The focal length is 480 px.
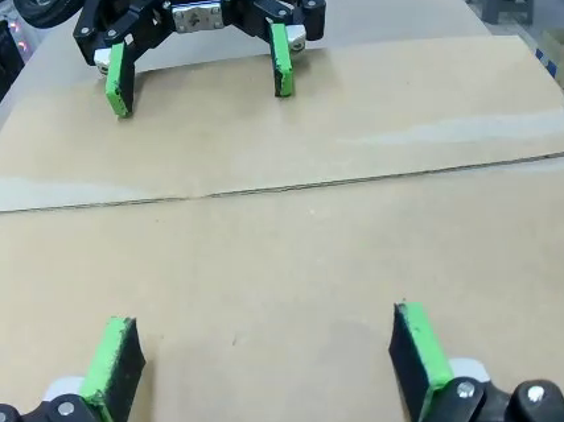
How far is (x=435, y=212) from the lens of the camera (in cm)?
19.6

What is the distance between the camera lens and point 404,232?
0.603ft

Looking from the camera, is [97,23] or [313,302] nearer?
[313,302]

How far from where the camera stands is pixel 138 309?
0.16 meters

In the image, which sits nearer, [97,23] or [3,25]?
[97,23]

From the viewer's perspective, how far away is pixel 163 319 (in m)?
0.16

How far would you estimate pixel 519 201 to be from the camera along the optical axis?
18.3 centimetres

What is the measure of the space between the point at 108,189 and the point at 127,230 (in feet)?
0.10

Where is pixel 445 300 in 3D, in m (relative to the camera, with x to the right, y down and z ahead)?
(0.056, 0.031, 0.156)

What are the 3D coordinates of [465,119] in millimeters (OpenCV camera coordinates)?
(96, -46, 233)

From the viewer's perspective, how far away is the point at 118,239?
20.0cm

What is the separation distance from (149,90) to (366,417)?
0.22m

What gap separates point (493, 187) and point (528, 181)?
18mm

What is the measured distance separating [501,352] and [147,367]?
11.6 centimetres

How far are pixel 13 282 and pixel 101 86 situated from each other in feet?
0.51

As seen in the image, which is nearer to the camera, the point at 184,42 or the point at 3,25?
the point at 184,42

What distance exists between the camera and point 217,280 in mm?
171

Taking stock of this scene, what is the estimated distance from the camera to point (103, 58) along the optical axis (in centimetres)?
25.4

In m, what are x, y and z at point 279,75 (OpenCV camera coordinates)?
(-0.001, -0.071, 0.246)

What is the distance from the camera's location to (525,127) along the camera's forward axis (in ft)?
0.75

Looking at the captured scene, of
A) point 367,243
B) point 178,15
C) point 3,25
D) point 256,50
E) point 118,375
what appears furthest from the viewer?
point 3,25

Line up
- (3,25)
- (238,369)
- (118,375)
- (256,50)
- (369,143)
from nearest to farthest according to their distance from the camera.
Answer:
(118,375) → (238,369) → (369,143) → (256,50) → (3,25)

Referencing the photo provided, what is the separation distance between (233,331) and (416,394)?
2.58 inches
